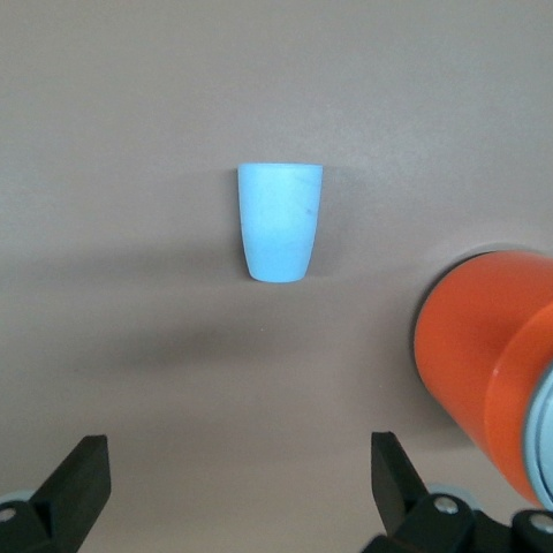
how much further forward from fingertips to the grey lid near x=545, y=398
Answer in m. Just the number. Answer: 0.097
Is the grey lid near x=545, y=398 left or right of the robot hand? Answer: right
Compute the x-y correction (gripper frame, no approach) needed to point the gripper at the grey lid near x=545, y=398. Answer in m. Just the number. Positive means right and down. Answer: [0.177, 0.024]
